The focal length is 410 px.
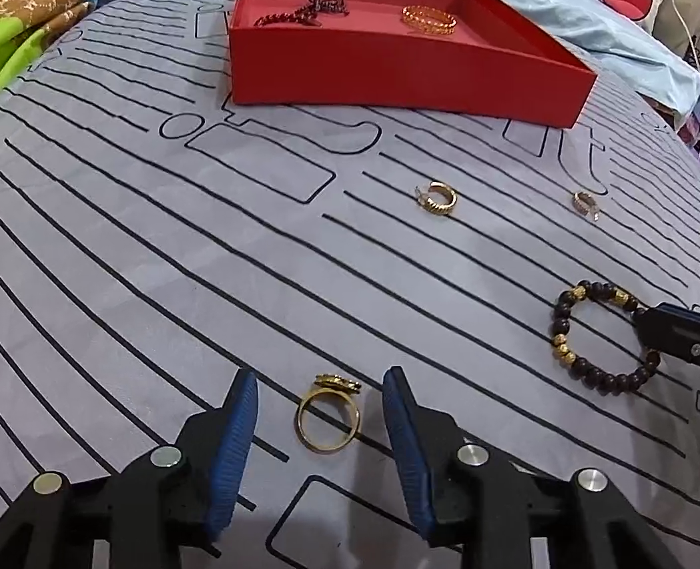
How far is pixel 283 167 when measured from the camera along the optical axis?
0.619 ft

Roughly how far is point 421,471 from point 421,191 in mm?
144

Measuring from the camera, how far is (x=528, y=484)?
69 millimetres

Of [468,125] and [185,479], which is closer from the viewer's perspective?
[185,479]

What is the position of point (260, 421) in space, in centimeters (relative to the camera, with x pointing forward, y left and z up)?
(12.2, 2.8, -4.3)

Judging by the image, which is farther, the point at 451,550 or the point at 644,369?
the point at 644,369

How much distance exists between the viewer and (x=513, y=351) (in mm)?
151

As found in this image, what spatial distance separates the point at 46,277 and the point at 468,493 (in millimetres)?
167

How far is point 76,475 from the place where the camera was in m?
0.10

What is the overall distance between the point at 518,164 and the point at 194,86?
206 mm

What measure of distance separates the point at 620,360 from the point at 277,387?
0.15 meters

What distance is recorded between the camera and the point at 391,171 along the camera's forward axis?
0.654 feet

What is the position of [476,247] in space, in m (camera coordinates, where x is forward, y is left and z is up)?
(0.179, -0.057, 0.017)

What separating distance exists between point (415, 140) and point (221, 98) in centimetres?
11.7

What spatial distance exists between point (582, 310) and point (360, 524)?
13.4 centimetres

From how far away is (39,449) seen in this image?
0.10 meters

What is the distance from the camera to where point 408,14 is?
0.33m

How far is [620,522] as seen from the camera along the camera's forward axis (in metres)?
0.06

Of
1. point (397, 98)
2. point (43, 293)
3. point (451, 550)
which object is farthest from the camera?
point (397, 98)

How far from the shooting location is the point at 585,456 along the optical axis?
0.13 m

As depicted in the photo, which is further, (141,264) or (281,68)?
(281,68)

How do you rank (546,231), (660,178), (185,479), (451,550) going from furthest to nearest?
(660,178) → (546,231) → (451,550) → (185,479)

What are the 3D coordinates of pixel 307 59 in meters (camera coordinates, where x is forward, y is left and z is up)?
(0.195, 0.021, 0.121)
